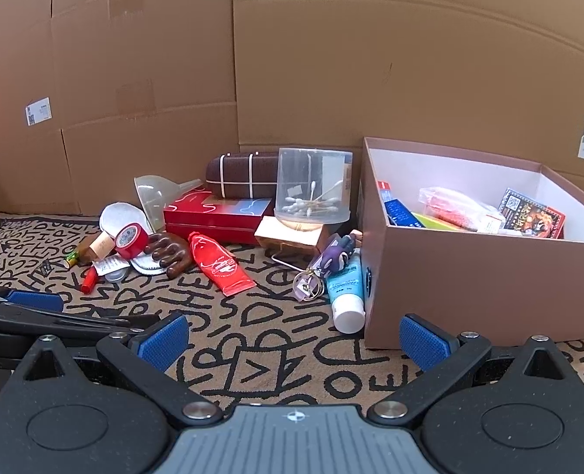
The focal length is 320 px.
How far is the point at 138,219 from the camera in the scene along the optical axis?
48.3 cm

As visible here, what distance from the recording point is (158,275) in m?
0.374

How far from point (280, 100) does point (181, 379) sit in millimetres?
368

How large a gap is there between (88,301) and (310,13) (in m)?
0.462

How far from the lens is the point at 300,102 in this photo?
0.423 m

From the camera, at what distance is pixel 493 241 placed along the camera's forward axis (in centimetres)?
19.6

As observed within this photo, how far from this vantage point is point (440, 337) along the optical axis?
0.092 m

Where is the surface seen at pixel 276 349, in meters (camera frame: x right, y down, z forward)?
(-0.014, 0.098, 0.270)

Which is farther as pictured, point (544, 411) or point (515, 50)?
point (515, 50)

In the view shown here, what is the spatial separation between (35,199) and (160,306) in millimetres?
503

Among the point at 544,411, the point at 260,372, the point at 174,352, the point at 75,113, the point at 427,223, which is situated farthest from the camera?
the point at 75,113

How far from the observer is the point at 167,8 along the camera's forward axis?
36.5 centimetres

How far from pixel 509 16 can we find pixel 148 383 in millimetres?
545

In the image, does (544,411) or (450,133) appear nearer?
(544,411)

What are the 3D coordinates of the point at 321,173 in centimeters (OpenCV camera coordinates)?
(3.3, -7.1, 35.8)

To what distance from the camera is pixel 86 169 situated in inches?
19.75

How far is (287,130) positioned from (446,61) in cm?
24.9

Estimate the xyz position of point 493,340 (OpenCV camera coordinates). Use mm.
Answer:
(183, 95, 244)

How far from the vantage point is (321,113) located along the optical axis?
426mm

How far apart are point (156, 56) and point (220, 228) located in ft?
0.931

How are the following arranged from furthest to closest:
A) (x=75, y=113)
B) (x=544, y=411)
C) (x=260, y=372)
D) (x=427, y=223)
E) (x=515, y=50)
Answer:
(x=75, y=113) → (x=515, y=50) → (x=427, y=223) → (x=260, y=372) → (x=544, y=411)

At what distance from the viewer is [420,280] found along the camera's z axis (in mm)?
223

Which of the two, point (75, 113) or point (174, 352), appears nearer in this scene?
point (174, 352)
